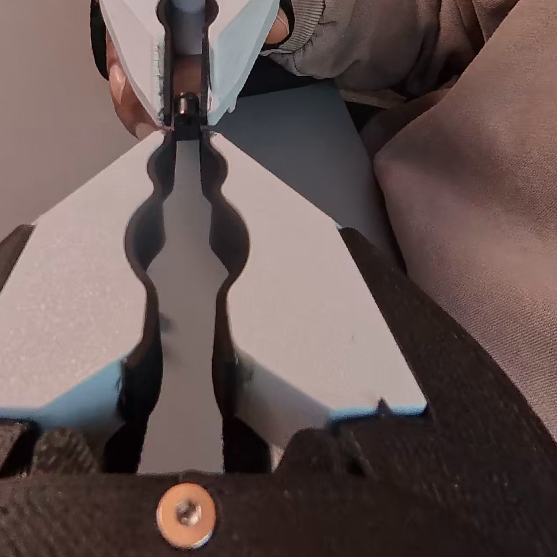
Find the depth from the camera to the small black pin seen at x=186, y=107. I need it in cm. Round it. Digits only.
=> 13
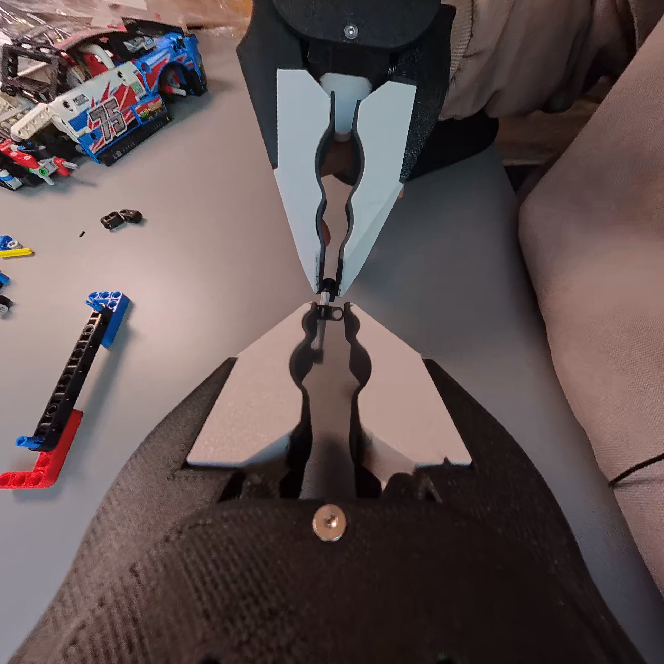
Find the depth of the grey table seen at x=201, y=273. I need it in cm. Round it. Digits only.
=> 21
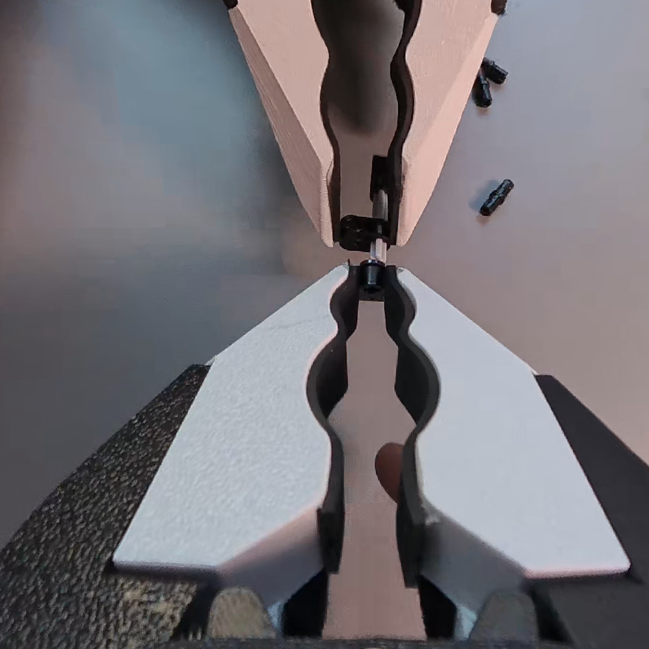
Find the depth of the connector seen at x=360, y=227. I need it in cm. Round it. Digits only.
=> 15
